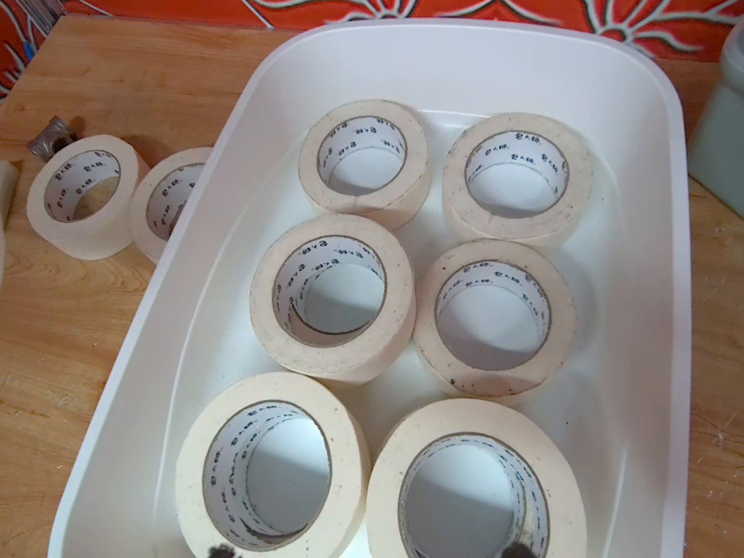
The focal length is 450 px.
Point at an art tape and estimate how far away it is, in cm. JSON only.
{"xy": [220, 517], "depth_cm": 27.2}
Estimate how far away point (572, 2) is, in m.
0.441
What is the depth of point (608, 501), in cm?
27.9
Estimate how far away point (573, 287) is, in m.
0.360
